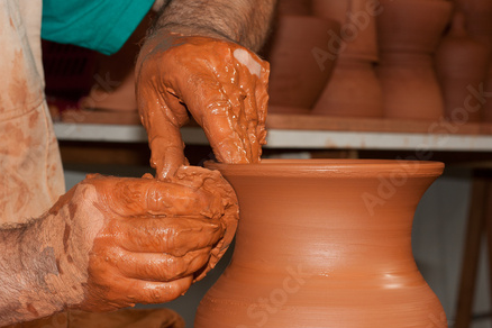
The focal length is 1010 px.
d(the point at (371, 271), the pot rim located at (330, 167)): 0.089 m
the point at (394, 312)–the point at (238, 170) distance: 0.161 m
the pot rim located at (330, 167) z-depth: 0.756 m
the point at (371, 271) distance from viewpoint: 0.777 m
